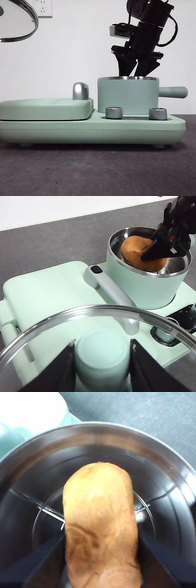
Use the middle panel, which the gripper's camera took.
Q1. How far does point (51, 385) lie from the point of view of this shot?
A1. 8.0 cm.

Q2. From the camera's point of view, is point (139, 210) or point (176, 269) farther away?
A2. Point (139, 210).

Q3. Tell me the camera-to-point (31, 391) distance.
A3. 7.6 cm.

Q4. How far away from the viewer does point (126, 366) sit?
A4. 11.0 cm.

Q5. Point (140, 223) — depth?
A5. 78.1 cm.

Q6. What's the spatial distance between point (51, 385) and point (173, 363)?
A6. 34.1 cm.

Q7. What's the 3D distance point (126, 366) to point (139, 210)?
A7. 83.5 cm.

